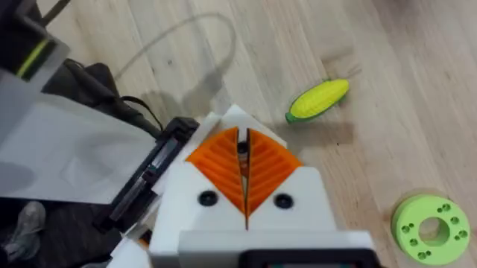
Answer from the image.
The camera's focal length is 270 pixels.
Any idea how wide the vegetable is? Answer: about 3.4 centimeters
wondering how long the vegetable is Answer: about 9.5 centimeters
Estimate the distance from the camera to the round lime-green disc. Answer: about 36.6 centimeters
